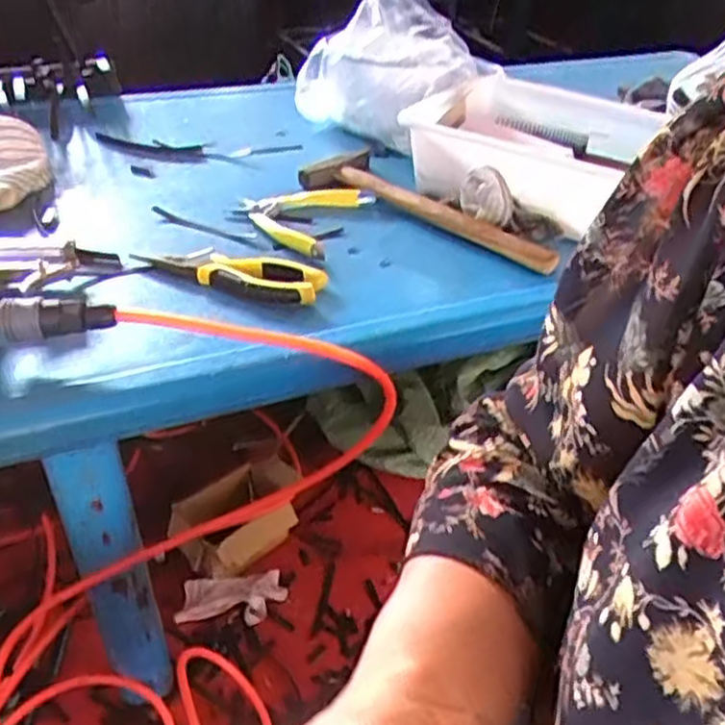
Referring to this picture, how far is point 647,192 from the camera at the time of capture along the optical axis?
10.29 inches

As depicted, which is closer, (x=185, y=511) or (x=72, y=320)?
(x=72, y=320)

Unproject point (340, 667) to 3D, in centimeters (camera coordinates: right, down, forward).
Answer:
(-2.7, 37.9, 93.4)

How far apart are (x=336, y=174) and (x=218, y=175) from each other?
0.464ft

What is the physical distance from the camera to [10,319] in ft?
1.663

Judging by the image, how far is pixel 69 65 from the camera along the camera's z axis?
3.170 ft

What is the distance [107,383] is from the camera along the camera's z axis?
1.685ft

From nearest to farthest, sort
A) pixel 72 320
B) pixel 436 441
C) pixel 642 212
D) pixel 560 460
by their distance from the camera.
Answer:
pixel 642 212 < pixel 560 460 < pixel 72 320 < pixel 436 441

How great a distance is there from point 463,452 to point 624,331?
10.9cm

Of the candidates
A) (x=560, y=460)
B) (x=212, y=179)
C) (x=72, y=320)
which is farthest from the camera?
(x=212, y=179)

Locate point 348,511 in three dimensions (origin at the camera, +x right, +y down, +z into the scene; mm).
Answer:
(-20, 213, 1077)

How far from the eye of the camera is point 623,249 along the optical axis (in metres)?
0.272

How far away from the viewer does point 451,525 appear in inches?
11.89

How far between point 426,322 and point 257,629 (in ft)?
1.709

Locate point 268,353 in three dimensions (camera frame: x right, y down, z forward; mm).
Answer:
(-67, -7, 540)

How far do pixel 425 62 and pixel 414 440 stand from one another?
530 millimetres

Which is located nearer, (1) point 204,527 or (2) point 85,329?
(2) point 85,329

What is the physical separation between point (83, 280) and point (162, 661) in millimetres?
416

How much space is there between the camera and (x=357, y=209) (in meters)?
0.740

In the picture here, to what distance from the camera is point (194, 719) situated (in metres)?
0.819

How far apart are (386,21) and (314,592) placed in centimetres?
72.6

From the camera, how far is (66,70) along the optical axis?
0.967 meters
